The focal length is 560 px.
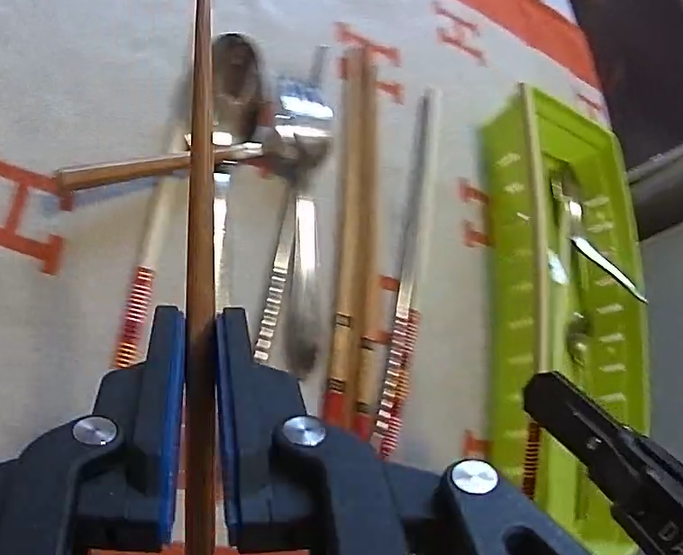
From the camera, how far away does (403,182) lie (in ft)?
1.016

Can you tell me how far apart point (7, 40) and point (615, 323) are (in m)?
0.406

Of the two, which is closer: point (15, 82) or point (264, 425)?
point (264, 425)

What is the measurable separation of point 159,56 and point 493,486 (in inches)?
9.59

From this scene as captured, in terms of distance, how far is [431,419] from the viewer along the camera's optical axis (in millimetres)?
283

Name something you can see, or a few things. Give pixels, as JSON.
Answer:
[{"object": "brown wooden chopstick", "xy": [201, 183]}]

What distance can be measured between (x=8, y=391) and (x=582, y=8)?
3.550 feet

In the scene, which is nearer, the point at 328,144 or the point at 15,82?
the point at 15,82

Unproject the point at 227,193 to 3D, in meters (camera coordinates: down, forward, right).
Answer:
(-0.038, 0.247, -0.052)

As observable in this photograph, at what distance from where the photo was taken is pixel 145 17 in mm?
245

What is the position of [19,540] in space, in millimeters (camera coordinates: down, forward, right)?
(35, 56, -37)

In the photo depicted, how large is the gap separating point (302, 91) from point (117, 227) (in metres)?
0.123

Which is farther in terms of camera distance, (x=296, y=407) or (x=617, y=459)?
(x=617, y=459)

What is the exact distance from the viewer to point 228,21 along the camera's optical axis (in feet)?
0.892

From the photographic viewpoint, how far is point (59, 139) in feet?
0.685

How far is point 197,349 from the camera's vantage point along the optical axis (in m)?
0.119

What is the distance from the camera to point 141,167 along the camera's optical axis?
0.712ft

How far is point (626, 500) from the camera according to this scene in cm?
15.8
